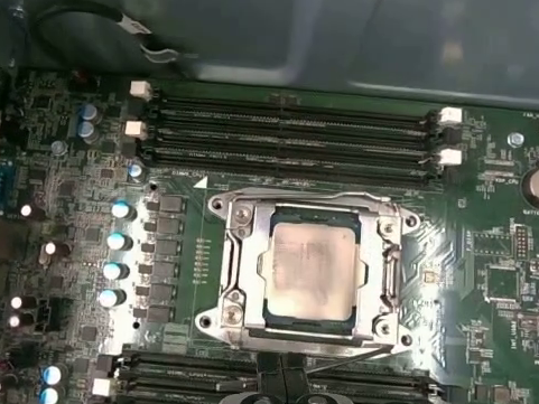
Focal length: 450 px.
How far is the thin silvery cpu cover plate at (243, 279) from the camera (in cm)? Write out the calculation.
True size: about 8.3 cm
Opposite edges: (222, 266), (401, 277)
Size in pixels = sqrt((401 - 222)^2 + (277 - 266)^2) = 179 px
Depth = focal length * true size / size in pixels = 450 * 8.3 / 179 = 20.9 cm
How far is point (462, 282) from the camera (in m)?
0.211
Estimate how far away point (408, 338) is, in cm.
20.7
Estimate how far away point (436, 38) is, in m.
0.175
